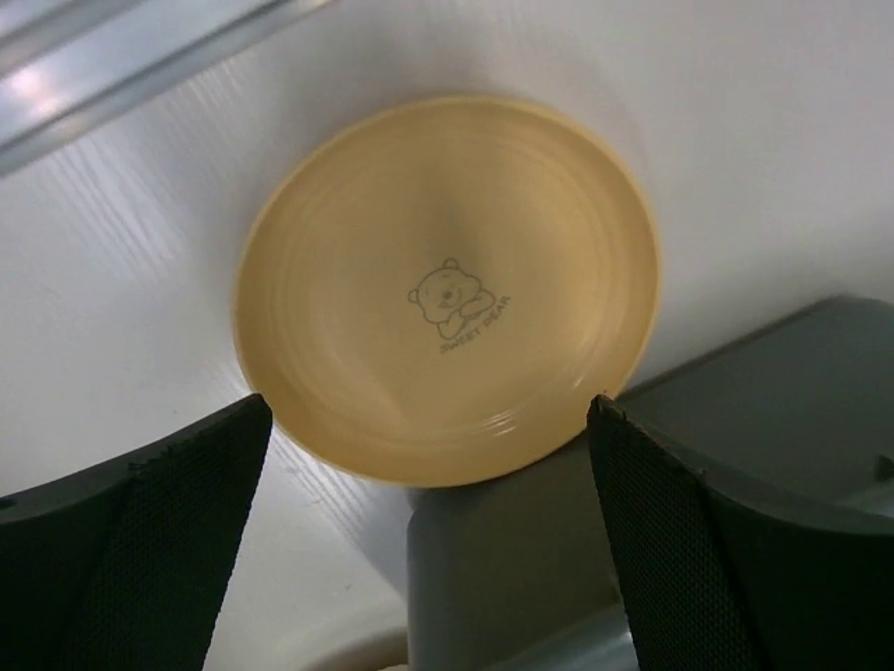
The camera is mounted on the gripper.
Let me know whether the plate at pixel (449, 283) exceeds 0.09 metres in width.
yep

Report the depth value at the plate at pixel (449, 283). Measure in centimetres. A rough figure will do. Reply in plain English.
From the viewpoint of this photo, the plate at pixel (449, 283) is 26 centimetres away.

